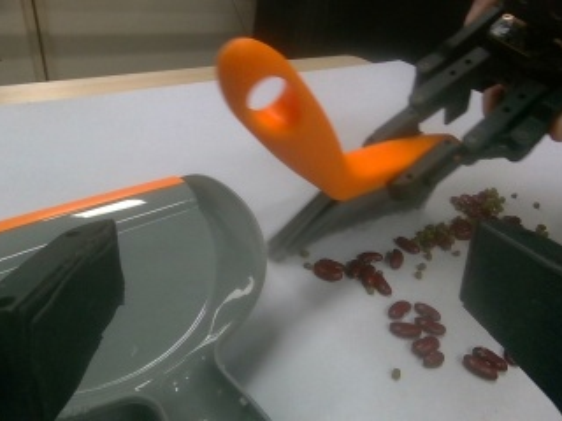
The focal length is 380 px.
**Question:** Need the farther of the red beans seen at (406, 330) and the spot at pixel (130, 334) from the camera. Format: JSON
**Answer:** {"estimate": "red beans seen at (406, 330)"}

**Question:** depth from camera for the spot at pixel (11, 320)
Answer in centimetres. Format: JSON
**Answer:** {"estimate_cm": 5.3}

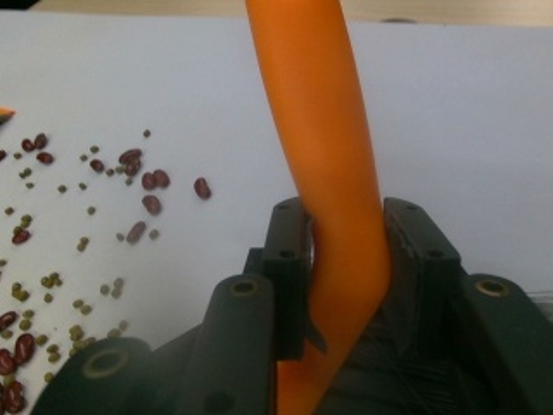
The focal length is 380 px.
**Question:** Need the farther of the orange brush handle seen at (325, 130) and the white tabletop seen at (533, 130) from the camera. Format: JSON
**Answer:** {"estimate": "white tabletop"}

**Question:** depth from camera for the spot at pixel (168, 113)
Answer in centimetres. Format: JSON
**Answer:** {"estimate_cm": 29.9}

